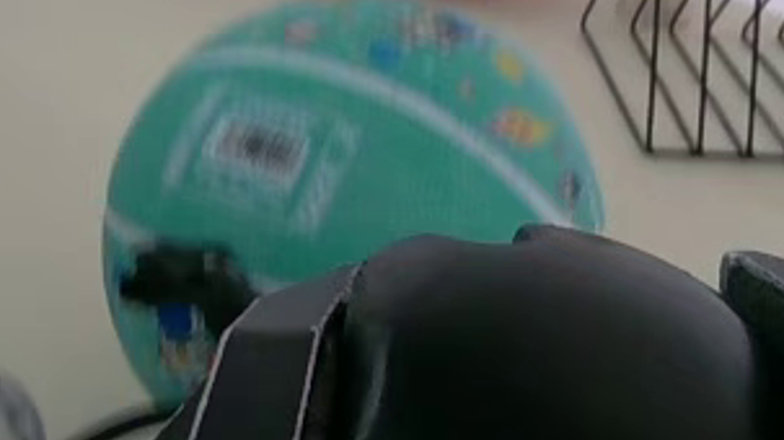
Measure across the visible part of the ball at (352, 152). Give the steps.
Actual span ≈ 14.8 cm
Edges: (104, 253), (543, 75)
Apparent span = sqrt((543 - 104)^2 + (253 - 75)^2) = 474 px
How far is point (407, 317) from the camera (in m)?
0.071
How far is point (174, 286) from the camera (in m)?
0.264
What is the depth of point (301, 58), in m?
0.302
